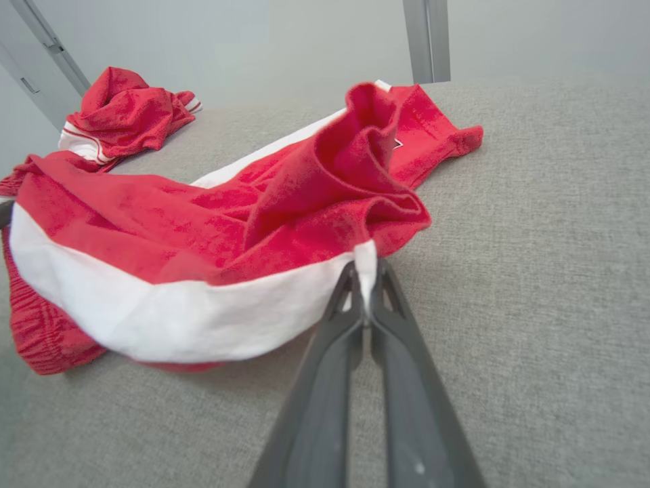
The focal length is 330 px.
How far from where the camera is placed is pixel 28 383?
0.697ft

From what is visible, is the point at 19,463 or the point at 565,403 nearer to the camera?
the point at 565,403

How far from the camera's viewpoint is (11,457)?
0.603 feet

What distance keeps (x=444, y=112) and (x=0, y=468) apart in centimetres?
37.1

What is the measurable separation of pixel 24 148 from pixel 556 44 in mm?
1085

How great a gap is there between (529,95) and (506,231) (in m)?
0.166

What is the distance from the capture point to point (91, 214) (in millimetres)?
186

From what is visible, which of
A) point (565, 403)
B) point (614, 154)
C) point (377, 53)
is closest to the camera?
point (565, 403)

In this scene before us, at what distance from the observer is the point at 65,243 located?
171mm

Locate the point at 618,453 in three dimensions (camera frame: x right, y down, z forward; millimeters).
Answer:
(94, 68, 96)

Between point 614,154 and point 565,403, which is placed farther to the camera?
point 614,154

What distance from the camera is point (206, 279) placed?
127mm

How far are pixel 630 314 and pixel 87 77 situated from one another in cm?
133.7

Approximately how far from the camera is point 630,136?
0.185 m

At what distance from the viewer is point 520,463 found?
0.104 metres

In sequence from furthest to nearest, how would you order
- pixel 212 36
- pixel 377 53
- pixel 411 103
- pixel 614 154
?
pixel 212 36 → pixel 377 53 → pixel 411 103 → pixel 614 154

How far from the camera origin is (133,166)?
39.4 cm

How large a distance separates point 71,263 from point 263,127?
0.249 metres

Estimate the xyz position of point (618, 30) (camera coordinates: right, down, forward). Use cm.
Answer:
(44.7, -32.7, 45.2)

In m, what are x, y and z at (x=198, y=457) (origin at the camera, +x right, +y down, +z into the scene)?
(-0.054, 0.091, 0.145)

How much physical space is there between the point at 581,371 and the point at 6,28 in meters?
1.324

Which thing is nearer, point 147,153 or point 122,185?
point 122,185

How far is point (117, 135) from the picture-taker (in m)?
0.406
